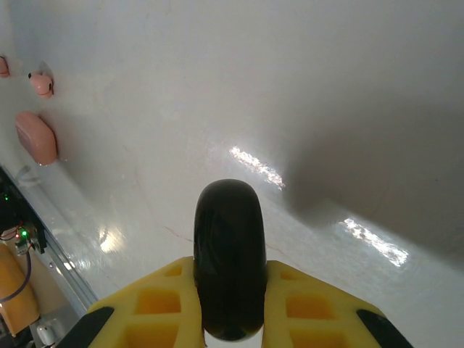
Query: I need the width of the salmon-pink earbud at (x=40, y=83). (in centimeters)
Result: approximately 1.7 centimeters
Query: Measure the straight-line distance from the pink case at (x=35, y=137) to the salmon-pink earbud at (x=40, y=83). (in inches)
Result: approximately 2.4 inches
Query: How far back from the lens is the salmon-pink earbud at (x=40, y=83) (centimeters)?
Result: approximately 24.0 centimeters
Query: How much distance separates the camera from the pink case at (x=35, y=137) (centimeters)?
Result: approximately 27.4 centimeters
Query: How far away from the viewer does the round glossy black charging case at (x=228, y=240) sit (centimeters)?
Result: approximately 7.5 centimeters
